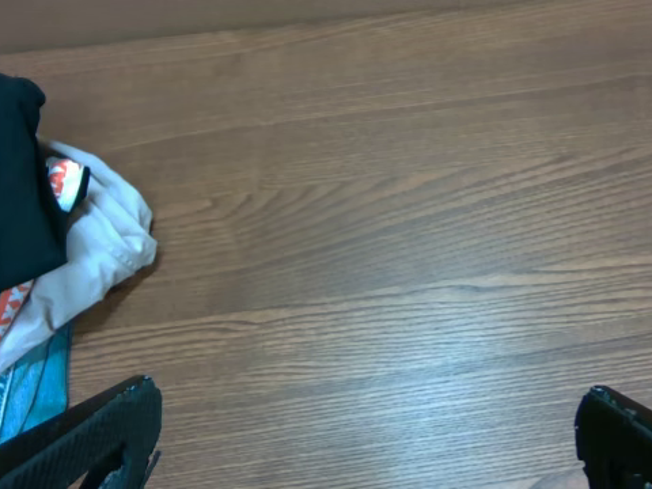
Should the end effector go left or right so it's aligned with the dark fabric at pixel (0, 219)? left
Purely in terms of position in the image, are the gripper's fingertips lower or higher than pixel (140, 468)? higher
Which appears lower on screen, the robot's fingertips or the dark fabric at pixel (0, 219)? the robot's fingertips
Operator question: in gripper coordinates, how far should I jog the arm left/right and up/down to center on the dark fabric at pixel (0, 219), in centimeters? 22.4cm to the left and 3.0cm down
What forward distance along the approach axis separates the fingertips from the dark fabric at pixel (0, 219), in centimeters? ~17.3cm
